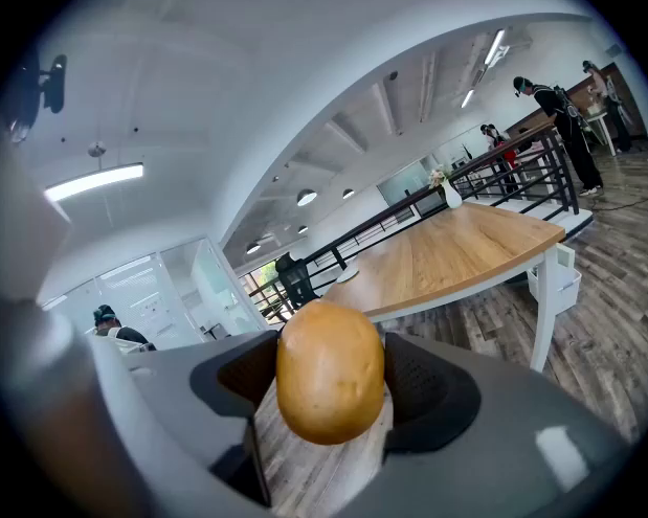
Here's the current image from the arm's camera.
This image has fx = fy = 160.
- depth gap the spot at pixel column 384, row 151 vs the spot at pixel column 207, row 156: 3.0 m
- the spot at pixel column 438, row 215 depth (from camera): 1.0 m
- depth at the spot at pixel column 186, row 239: 2.4 m
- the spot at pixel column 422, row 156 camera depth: 4.6 m
